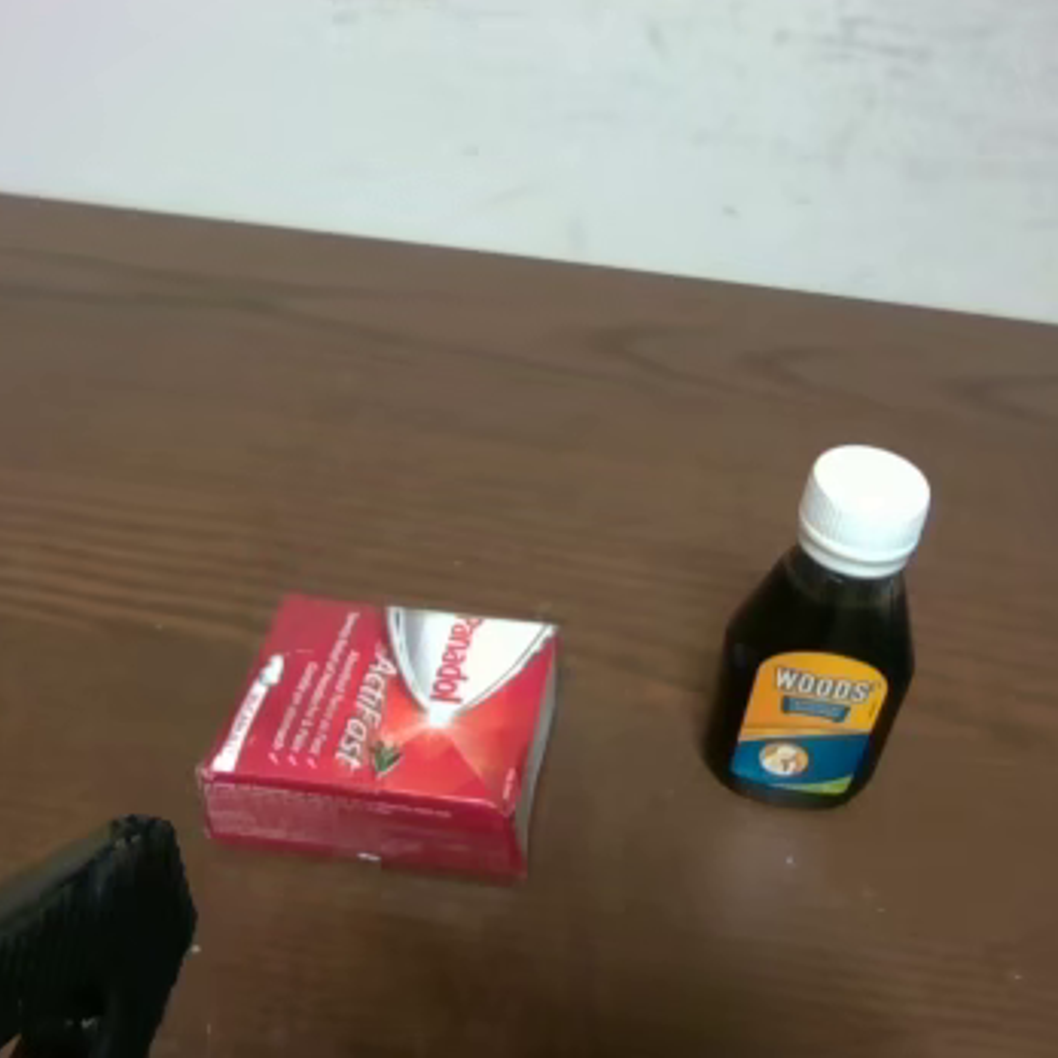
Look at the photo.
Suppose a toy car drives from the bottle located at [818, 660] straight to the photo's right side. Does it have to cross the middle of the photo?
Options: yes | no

no

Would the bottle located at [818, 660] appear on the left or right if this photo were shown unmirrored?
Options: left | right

right

